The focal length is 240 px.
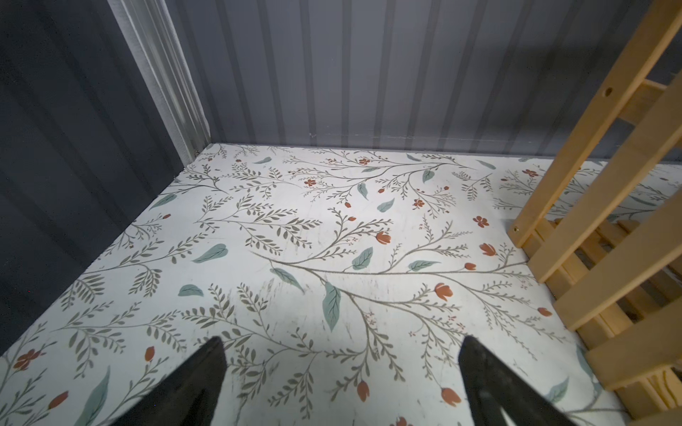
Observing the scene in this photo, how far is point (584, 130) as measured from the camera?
0.577 feet

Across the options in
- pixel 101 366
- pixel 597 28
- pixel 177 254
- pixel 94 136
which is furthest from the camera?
pixel 597 28

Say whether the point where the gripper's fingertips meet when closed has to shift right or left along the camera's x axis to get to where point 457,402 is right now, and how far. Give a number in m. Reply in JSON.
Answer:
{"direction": "right", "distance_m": 0.075}

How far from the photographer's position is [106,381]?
161 mm

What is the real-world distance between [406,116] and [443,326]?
12.17 inches

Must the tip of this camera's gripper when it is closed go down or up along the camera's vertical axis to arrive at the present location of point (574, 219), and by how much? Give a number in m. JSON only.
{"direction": "up", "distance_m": 0.045}

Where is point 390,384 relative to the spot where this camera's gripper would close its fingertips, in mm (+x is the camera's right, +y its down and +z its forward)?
(33, 58, 64)

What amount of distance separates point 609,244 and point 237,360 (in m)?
0.337

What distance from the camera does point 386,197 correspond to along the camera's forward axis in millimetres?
298

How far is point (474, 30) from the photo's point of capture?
0.316 meters

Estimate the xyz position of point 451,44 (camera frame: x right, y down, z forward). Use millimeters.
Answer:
(152, -215, 327)

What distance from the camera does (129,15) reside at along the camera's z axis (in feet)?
0.996

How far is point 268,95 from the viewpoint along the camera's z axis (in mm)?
386

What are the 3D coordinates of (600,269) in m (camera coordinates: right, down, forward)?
(0.174, 0.036, 0.160)

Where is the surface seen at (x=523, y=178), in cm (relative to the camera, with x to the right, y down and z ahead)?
(25.5, -4.4, 33.3)

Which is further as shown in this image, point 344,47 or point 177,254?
point 344,47

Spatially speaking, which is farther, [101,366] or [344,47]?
[344,47]

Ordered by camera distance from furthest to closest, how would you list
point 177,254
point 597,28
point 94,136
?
point 597,28 → point 94,136 → point 177,254

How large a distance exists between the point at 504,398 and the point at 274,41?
1.355ft

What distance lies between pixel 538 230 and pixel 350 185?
0.204 m

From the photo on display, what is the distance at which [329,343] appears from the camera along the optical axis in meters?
0.178

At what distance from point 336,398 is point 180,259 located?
184 millimetres

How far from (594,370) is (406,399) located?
132 mm

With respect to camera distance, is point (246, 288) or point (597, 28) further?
point (597, 28)

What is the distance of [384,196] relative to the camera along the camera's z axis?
0.301 metres

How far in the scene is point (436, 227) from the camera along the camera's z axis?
263 millimetres

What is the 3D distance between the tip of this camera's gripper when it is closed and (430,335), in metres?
0.117
